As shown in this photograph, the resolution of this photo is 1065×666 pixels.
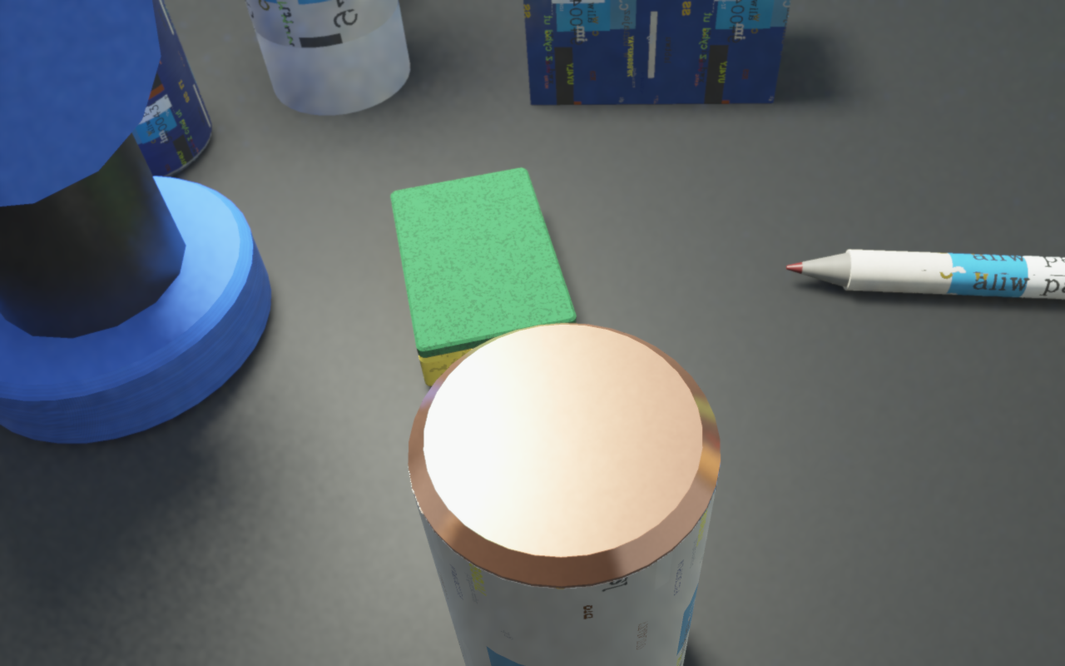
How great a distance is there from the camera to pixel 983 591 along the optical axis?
0.28 metres

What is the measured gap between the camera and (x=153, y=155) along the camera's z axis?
430 mm

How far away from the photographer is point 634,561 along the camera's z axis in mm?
170

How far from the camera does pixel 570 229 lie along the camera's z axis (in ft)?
1.33

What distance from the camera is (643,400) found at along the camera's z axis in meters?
0.19

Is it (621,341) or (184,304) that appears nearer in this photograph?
(621,341)

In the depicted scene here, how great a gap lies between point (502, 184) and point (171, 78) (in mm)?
168

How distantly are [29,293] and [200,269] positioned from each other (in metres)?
0.06

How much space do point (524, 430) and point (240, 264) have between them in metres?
0.21

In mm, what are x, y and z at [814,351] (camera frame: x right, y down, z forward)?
(111, 7, 352)

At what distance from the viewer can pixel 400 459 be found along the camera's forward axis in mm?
330

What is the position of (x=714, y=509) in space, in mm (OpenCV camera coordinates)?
(63, 61, 309)

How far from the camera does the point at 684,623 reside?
0.714 feet

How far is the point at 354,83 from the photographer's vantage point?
18.22 inches

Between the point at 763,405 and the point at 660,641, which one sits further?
the point at 763,405

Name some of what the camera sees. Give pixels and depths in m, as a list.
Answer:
- sponge (476, 265): 0.359 m

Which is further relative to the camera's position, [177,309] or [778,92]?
[778,92]

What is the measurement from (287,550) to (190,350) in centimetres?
8.4
